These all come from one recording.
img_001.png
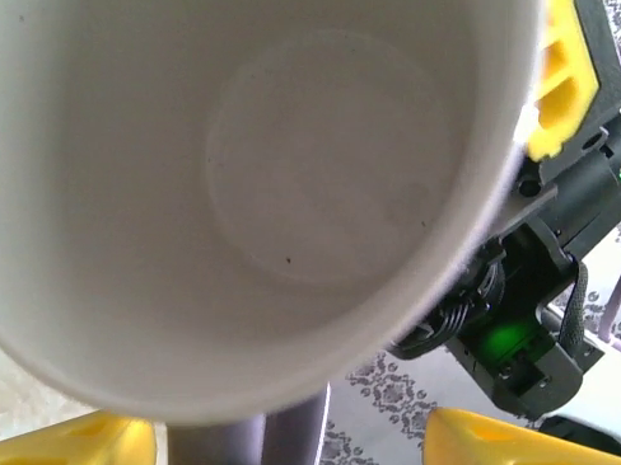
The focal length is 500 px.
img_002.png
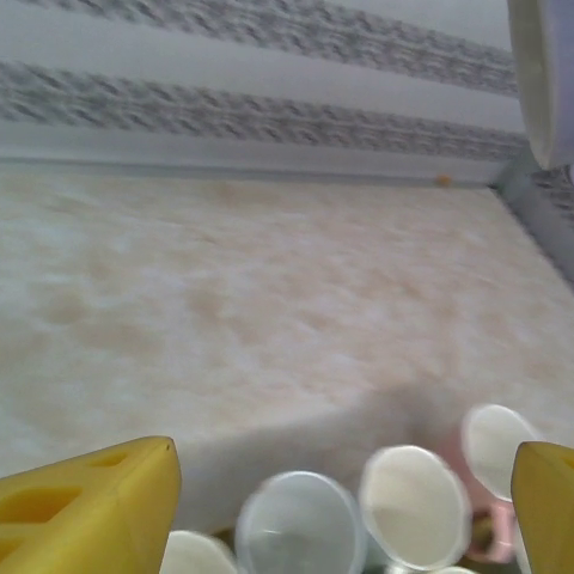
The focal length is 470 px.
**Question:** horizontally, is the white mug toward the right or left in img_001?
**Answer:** left

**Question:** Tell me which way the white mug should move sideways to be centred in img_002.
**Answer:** left

